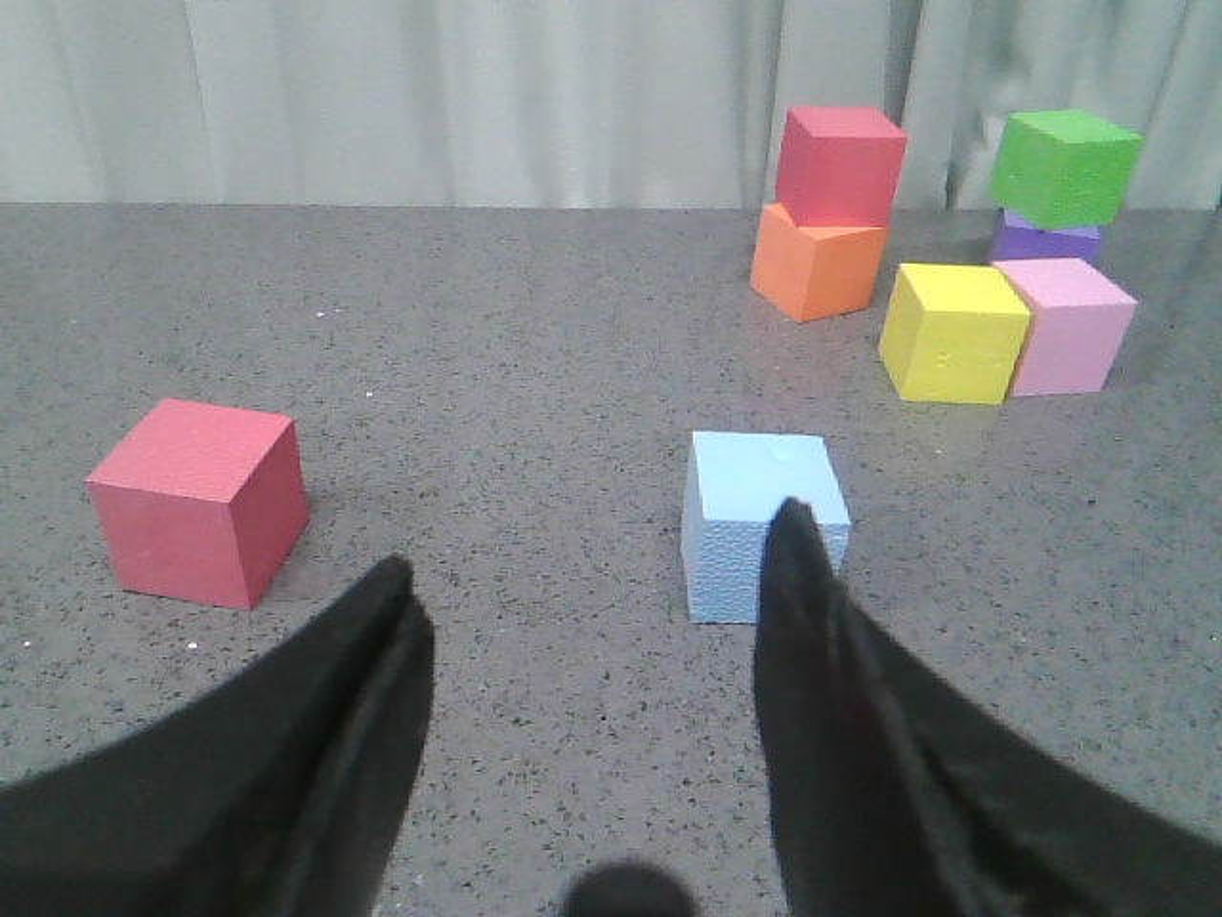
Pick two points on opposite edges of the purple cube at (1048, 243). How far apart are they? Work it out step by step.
Physical size ≈ 6.7 cm
Endpoints: (995, 234), (1098, 253)
Apparent size = sqrt((1098 - 995)^2 + (253 - 234)^2) = 105 px
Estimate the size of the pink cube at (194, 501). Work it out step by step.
Physical size ≈ 9.4 cm
Endpoints: (88, 485), (306, 519)
Apparent size = sqrt((306 - 88)^2 + (519 - 485)^2) = 221 px
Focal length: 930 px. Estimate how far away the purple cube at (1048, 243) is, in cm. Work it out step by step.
Depth = focal length * physical size / apparent size = 930 * 6.7 / 105 = 59.3 cm
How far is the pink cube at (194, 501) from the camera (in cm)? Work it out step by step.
Depth = focal length * physical size / apparent size = 930 * 9.4 / 221 = 39.6 cm
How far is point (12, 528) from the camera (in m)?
0.43
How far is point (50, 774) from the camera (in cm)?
6.9
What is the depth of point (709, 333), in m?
0.62
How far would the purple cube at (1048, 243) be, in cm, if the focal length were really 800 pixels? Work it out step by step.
Depth = focal length * physical size / apparent size = 800 * 6.7 / 105 = 51.0 cm
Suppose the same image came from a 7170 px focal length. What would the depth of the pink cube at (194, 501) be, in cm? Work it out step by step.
Depth = focal length * physical size / apparent size = 7170 * 9.4 / 221 = 305.0 cm
